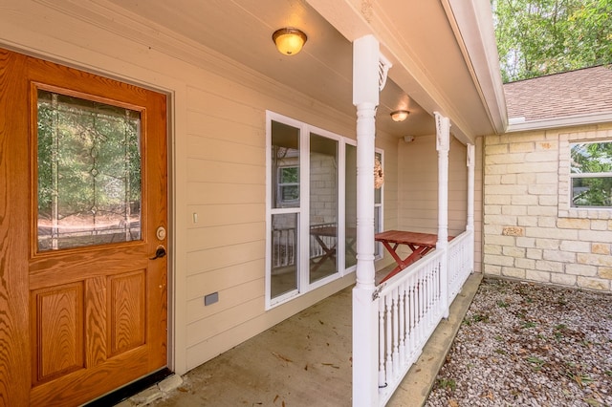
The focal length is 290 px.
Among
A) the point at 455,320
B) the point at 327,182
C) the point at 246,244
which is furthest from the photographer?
the point at 327,182

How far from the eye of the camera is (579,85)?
5051mm

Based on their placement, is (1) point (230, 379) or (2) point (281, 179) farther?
(2) point (281, 179)

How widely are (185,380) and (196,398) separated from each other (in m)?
0.23

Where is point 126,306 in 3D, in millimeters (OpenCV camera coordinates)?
(-1206, 691, 1941)

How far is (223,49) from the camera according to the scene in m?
2.23

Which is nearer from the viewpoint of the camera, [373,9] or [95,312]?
[373,9]

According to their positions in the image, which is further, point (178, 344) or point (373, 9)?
point (178, 344)

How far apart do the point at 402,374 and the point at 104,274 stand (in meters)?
2.13

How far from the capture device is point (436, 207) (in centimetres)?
538

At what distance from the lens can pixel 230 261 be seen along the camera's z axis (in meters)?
2.52

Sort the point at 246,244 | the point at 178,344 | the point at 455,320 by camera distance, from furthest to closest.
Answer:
the point at 455,320 > the point at 246,244 > the point at 178,344

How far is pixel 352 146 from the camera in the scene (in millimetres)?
4289

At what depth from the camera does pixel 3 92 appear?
148 centimetres

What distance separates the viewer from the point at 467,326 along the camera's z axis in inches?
122

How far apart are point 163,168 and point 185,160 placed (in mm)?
170

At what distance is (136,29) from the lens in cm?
185

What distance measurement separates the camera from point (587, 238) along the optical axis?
4.24 meters

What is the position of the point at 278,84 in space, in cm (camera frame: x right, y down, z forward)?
(-27, -120, 291)

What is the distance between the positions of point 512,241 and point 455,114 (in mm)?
2694

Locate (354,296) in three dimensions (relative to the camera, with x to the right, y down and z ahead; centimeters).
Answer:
(27, 53, 163)

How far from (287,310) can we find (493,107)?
341 cm

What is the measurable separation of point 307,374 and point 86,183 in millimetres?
2016
